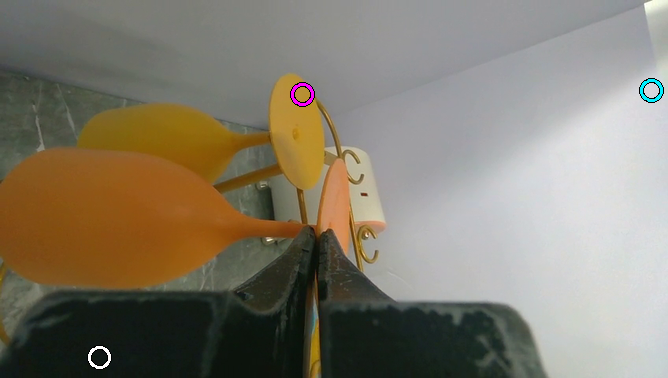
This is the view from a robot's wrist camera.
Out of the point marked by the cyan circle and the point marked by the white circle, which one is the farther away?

The point marked by the cyan circle sits farther back.

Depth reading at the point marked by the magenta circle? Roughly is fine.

Roughly 23 cm from the viewpoint.

